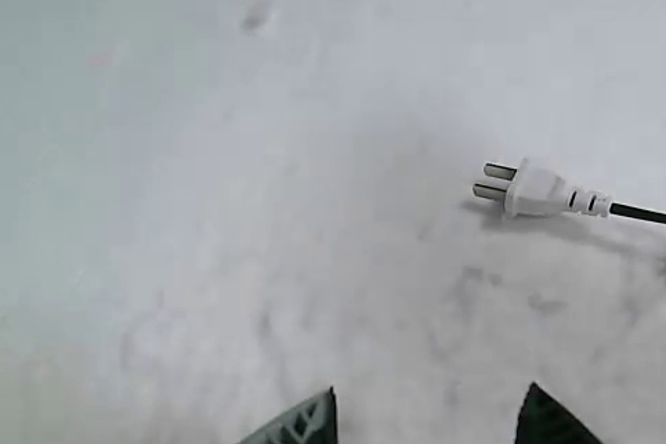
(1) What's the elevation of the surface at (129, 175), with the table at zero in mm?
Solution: around 0 mm
